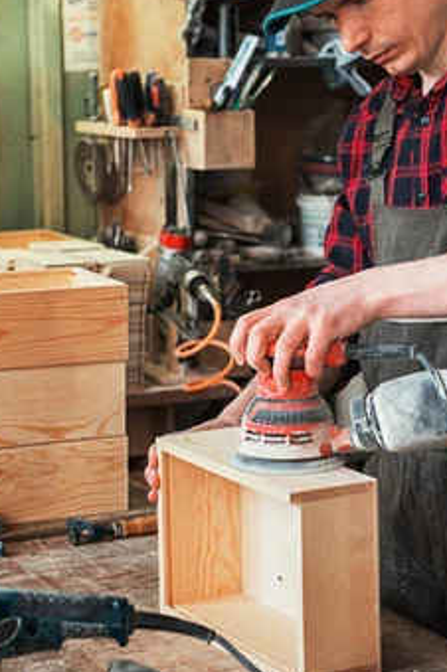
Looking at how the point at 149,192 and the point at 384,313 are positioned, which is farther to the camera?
the point at 149,192

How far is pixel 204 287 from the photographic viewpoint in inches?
176

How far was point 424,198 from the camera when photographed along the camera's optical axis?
2587mm

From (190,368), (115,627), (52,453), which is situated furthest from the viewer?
(190,368)

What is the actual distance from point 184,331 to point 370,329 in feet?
6.21

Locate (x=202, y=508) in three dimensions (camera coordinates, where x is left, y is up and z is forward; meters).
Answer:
(0.03, -0.24, 2.42)

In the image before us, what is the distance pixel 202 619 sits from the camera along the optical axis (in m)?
2.36

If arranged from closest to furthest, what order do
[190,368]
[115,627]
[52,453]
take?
[115,627]
[52,453]
[190,368]

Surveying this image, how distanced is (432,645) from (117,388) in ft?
3.05

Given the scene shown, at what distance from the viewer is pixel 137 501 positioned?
312 cm

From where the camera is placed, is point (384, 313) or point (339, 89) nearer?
point (384, 313)

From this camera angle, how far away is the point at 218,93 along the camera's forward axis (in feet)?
15.6

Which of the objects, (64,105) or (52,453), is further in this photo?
(64,105)

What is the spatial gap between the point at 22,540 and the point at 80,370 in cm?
33

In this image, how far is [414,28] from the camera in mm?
2463

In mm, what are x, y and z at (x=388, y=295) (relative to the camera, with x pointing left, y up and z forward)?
(-202, 50, 2093)

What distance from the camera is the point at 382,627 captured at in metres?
2.38

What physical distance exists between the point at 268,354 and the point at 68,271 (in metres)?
1.32

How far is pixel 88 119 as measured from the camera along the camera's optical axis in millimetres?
5247

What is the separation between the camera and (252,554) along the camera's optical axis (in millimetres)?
2393

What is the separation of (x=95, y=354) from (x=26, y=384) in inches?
5.4

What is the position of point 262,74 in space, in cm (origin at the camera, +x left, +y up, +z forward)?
(-11, 75, 485)

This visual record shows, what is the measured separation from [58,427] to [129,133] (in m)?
1.95
